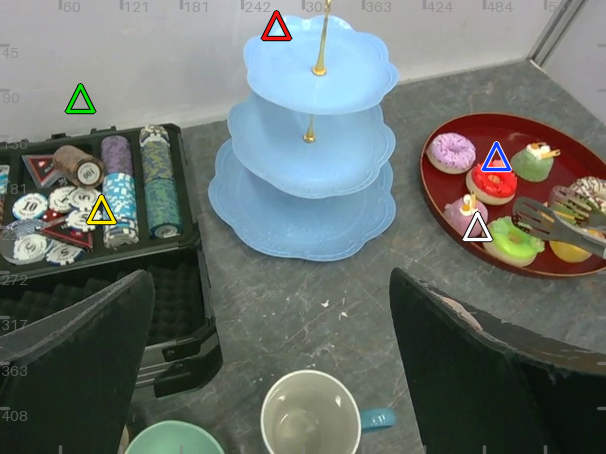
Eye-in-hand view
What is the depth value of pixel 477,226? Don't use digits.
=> twenty-two inches
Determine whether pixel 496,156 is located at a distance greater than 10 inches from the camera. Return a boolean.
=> true
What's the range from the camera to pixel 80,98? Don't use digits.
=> twenty-two inches
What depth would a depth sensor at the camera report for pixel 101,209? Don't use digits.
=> nineteen inches
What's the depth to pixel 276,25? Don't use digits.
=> seventeen inches
